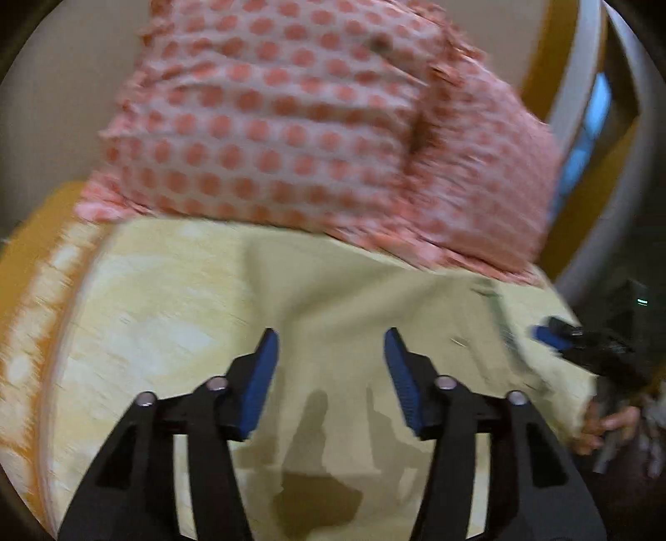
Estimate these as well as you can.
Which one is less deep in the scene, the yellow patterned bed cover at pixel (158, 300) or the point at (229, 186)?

The closer one is the yellow patterned bed cover at pixel (158, 300).

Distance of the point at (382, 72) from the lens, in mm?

265mm from the camera.

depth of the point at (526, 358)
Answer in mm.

I'd estimate 288mm.

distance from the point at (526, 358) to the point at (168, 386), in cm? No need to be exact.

Close to 44cm.

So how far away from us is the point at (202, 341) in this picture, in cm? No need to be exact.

The camera is 18cm from the point at (202, 341).

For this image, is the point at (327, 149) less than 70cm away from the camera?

yes

